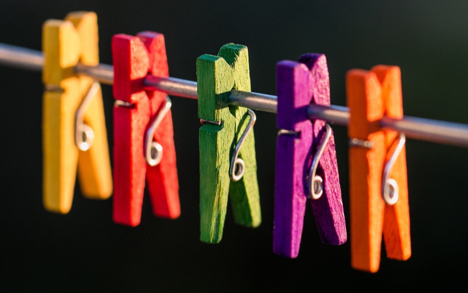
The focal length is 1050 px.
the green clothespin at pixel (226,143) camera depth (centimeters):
16
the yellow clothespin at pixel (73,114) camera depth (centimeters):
18
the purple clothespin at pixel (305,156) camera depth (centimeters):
15
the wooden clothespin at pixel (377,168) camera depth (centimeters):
15
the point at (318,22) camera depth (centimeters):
22
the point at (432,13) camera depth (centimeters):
21
